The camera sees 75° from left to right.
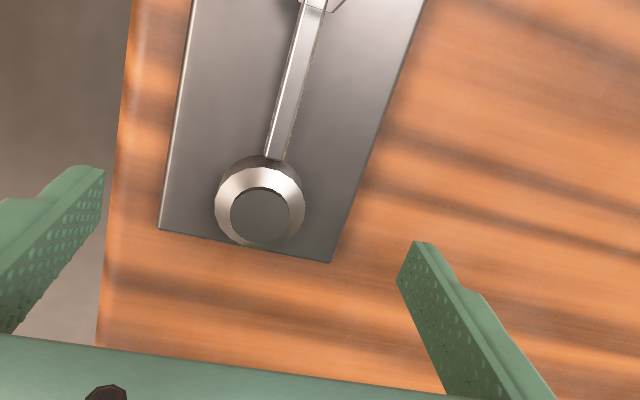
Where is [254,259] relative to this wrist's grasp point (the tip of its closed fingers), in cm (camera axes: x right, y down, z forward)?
(-1.9, 2.4, 9.7)

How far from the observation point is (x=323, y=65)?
193 millimetres

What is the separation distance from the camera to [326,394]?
63 mm

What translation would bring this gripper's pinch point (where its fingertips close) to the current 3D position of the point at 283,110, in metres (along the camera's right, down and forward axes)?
(0.004, -0.051, 0.032)

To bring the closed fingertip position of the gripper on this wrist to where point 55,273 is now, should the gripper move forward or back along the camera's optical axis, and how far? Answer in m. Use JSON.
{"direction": "back", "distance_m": 0.041}

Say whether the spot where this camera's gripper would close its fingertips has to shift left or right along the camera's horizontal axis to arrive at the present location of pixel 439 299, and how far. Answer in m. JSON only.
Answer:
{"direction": "right", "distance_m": 0.058}

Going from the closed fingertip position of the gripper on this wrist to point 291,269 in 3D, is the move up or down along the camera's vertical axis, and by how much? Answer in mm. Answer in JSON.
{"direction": "down", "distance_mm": 31}

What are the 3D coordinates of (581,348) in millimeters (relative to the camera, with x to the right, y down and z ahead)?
(195, 110, 308)

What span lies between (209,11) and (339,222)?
0.398 feet

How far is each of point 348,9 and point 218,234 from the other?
0.427ft

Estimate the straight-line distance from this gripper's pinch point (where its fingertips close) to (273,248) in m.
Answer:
0.083

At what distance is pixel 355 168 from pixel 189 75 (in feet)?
0.302

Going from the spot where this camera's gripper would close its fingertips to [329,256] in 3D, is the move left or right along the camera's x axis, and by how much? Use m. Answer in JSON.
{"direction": "right", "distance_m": 0.025}

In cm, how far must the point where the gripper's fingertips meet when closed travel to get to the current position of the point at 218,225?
8.0

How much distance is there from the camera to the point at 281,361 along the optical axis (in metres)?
0.285

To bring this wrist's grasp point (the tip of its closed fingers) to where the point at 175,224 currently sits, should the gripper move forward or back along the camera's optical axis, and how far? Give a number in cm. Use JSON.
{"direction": "forward", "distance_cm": 6.9}

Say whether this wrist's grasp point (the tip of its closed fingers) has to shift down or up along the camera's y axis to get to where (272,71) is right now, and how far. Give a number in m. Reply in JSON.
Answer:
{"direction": "up", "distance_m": 0.071}

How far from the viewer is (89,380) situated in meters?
0.053

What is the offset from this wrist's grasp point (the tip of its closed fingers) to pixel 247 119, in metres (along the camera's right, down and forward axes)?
(-0.015, -0.050, 0.049)

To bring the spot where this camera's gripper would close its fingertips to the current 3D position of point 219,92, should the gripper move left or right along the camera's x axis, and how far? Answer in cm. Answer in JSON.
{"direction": "left", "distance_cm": 2.7}
